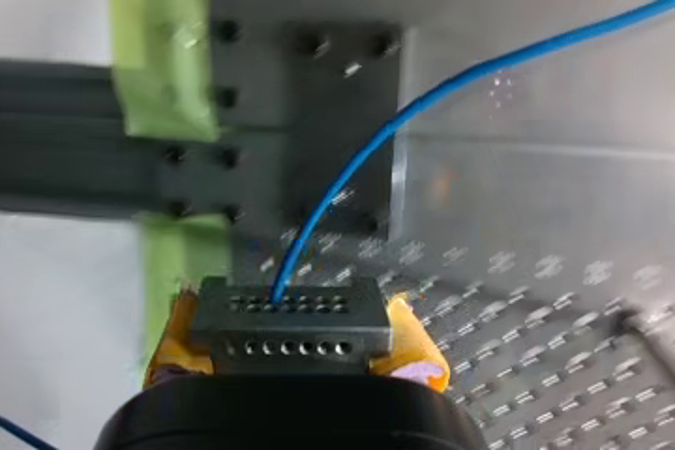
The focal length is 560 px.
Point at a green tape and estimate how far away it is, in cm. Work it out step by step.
Location: (162, 72)
Opposite edges: (113, 73), (210, 68)
Size in the image = √((210 − 113)² + (73 − 68)²) = 97 px
Actual size ≈ 5.0 cm
Depth = focal length × actual size ÷ size in the image = 560 × 5.0 ÷ 97 = 28.9 cm
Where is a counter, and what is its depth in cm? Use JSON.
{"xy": [537, 282], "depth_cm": 25.8}
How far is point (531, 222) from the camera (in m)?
0.253
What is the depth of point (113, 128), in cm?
30.0
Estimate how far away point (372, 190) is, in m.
0.264
